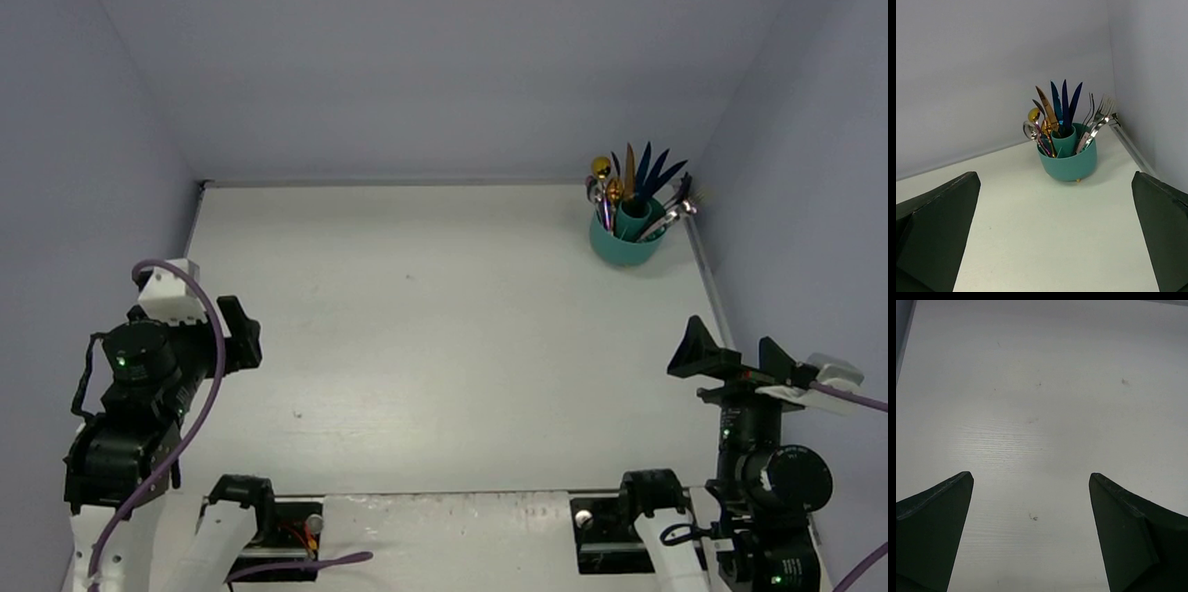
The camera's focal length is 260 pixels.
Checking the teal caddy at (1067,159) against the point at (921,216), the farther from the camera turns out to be the teal caddy at (1067,159).
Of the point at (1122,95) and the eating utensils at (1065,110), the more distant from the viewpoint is the point at (1122,95).
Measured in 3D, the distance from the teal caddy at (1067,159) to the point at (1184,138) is 24.7cm.
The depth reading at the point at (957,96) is 76.7cm.
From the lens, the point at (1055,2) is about 66.1cm away.
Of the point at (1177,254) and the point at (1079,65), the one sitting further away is the point at (1079,65).
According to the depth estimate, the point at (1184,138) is 48.9cm from the camera.
